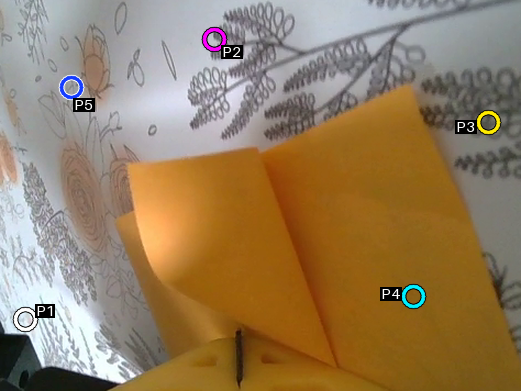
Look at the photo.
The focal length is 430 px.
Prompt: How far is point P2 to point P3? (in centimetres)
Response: 4.9 centimeters.

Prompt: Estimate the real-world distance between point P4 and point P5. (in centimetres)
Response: 11.9 centimeters.

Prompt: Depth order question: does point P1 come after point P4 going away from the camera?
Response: Yes.

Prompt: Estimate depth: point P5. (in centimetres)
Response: 13.3 centimeters.

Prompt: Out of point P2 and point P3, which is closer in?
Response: Point P3.

